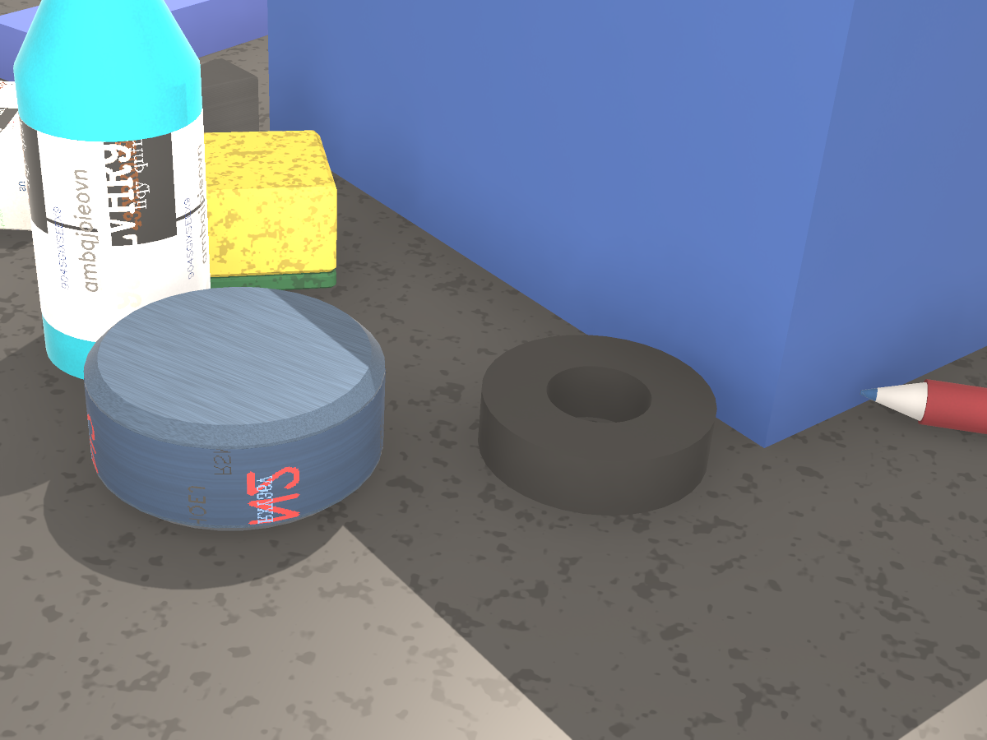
The real-world distance between the spot at (308, 178) and the can @ (235, 407) is approximately six inches.
The real-world distance between the spot at (638, 37) and the spot at (338, 444) is approximately six inches.
The real-world distance between the spot at (257, 49) and the spot at (951, 199) is approximately sixteen inches.
